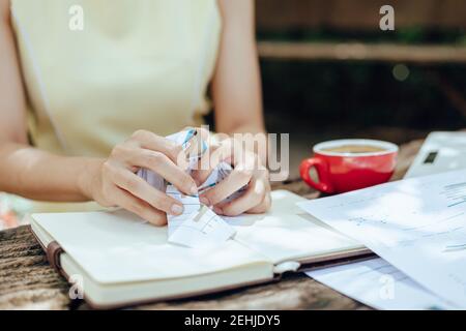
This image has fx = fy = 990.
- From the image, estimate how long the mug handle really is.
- 0.047 m
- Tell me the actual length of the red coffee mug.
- 0.106 m
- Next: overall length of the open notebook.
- 0.276 m
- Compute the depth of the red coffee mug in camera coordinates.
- 1.073 m
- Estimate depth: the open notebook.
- 0.814 m
